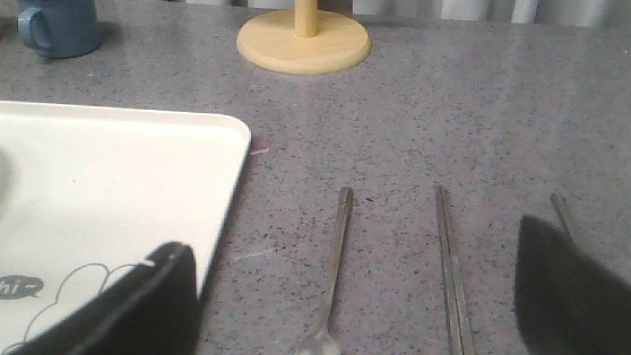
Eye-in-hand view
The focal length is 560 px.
The white plate @ (97, 184) lies to the gripper's left.
The gripper's remaining advance to be level with the white plate @ (97, 184) is 27 centimetres.
